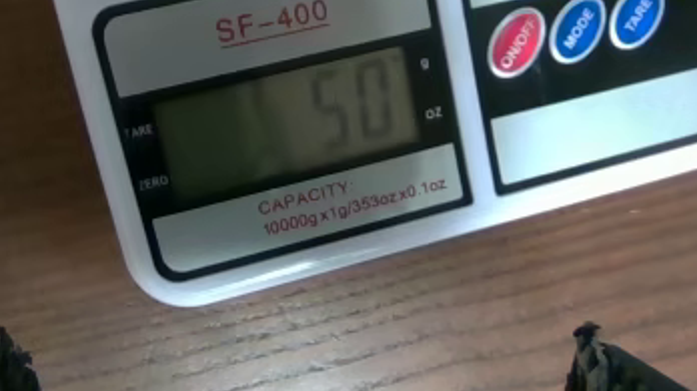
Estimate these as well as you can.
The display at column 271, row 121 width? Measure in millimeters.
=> My estimate is 20 millimeters.
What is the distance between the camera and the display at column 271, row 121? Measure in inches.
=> Roughly 5.1 inches.
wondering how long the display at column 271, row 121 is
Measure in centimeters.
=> It's 5.2 centimeters long.
